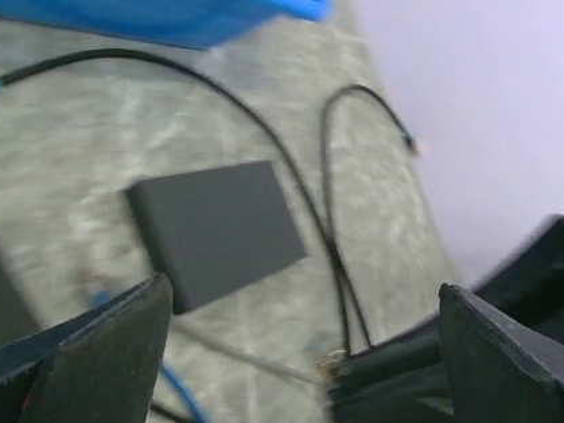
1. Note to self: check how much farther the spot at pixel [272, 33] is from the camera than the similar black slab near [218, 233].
21.2cm
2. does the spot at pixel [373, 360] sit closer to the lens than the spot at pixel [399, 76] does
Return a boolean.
True
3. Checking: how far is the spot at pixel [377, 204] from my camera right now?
69.2cm
